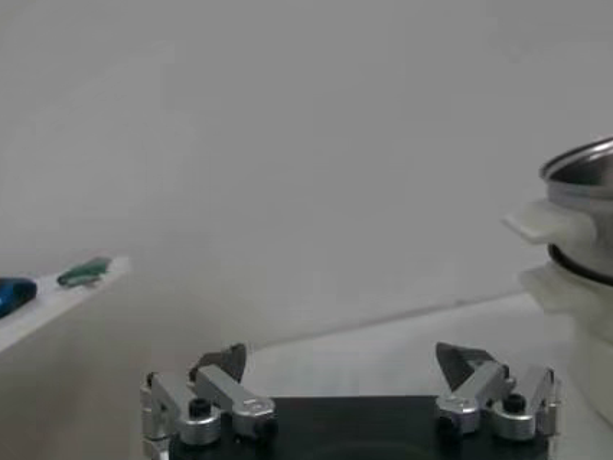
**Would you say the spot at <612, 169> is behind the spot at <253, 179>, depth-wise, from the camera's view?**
No.

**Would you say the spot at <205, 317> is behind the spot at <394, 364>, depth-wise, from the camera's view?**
Yes.

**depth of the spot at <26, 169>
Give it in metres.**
0.710m, roughly.

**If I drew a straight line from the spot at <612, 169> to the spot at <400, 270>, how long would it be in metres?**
Around 0.320m, point to point.

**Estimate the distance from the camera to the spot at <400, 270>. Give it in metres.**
The depth is 0.709m.

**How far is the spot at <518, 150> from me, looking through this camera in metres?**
About 0.654m.

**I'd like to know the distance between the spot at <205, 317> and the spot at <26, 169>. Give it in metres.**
About 0.346m apart.

